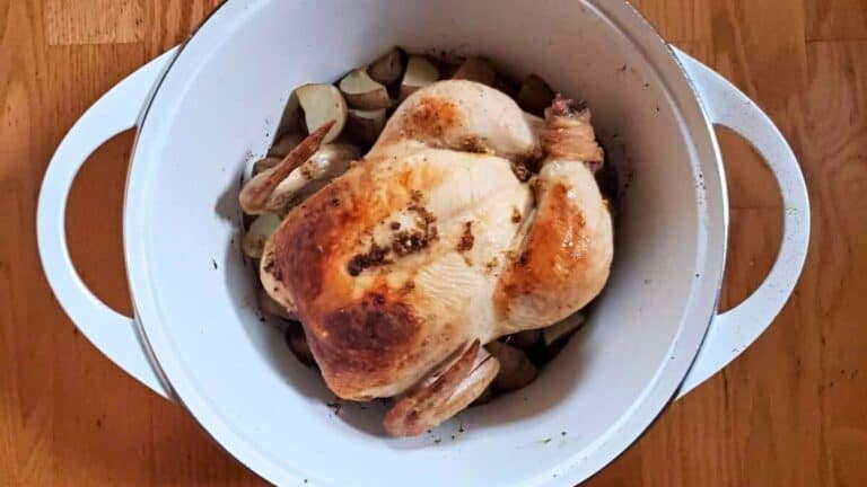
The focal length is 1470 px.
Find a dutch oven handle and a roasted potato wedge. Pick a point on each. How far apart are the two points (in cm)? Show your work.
Dutch oven handle: at (795, 223), depth ~ 73.5 cm
Roasted potato wedge: at (323, 108), depth ~ 80.6 cm
Difference across the image ~ 25.0 cm
Depth difference = 80.6 - 73.5 = 7.1 cm
Distance = sqrt(difference across the image**2 + depth difference**2) = sqrt(25.0**2 + 7.1**2) = 26.0 cm
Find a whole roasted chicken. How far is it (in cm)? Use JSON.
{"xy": [440, 246], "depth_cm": 71.8}
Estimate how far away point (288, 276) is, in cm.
73.9
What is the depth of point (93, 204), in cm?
85.2
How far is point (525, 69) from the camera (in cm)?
81.8
